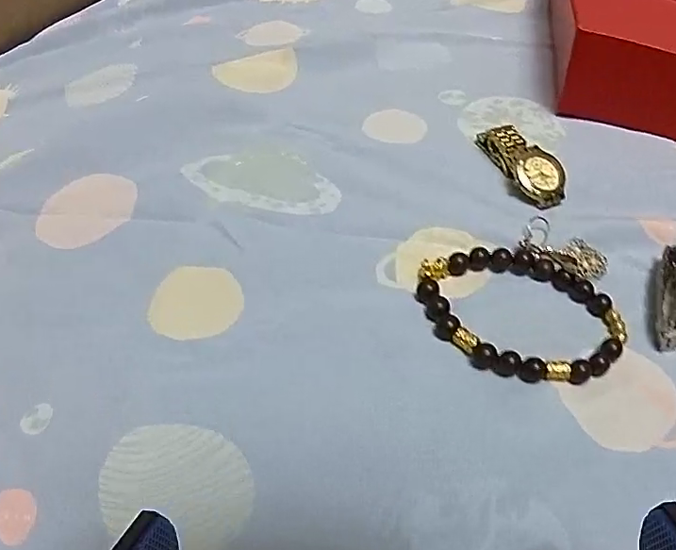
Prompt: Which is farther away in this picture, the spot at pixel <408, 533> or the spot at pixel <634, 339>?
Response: The spot at pixel <634, 339>.

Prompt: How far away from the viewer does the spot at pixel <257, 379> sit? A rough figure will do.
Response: ~7 inches.

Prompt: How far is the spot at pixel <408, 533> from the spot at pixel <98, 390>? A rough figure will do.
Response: ~4 inches.

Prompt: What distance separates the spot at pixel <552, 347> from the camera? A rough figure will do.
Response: ~7 inches.

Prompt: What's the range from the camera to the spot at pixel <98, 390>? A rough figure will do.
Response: ~7 inches.

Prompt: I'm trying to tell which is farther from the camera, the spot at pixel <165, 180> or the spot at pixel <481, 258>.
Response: The spot at pixel <165, 180>.

